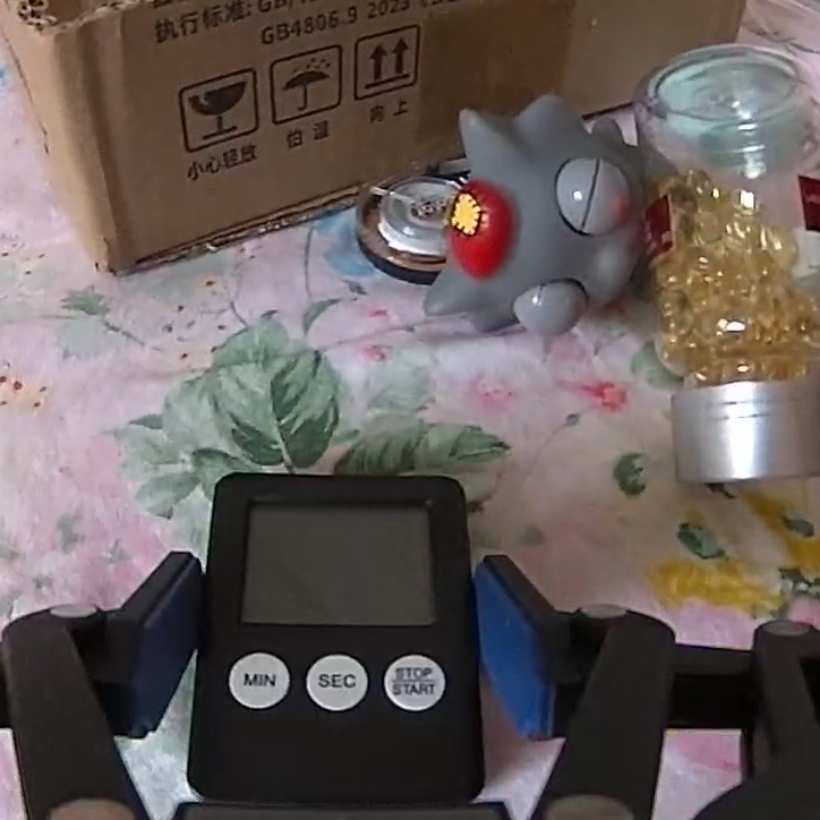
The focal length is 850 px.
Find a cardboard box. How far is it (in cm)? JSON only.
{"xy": [214, 111], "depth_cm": 19.7}
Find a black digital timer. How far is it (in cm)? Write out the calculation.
Position in the image: (340, 663)
Edges: (200, 638), (477, 642)
Size in the image = √((477 − 200)² + (642 − 638)²) = 277 px
Real size ≈ 4.5 cm
Depth = focal length × real size / size in the image = 850 × 4.5 / 277 = 13.8 cm
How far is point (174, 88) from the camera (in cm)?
18.7
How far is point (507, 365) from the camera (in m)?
0.204
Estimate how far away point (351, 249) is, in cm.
23.0
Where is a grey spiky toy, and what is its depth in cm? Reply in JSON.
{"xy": [548, 218], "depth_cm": 17.7}
